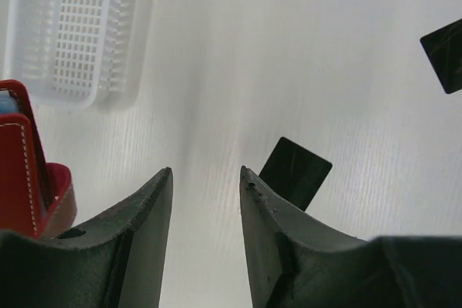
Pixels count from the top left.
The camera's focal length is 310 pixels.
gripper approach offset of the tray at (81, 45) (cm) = 19.7
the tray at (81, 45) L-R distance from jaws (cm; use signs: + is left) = +13.5
